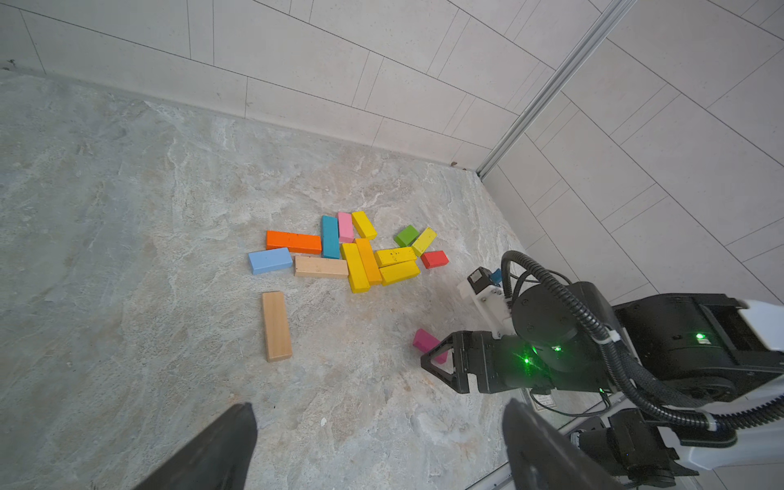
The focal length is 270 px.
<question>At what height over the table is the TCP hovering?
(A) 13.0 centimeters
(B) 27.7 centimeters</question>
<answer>(B)</answer>
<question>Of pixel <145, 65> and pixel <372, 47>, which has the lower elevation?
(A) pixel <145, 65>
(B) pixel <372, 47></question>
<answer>(A)</answer>
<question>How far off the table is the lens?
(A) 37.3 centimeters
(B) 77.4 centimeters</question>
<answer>(A)</answer>
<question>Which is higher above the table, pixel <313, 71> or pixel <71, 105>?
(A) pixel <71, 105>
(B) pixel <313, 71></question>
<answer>(B)</answer>
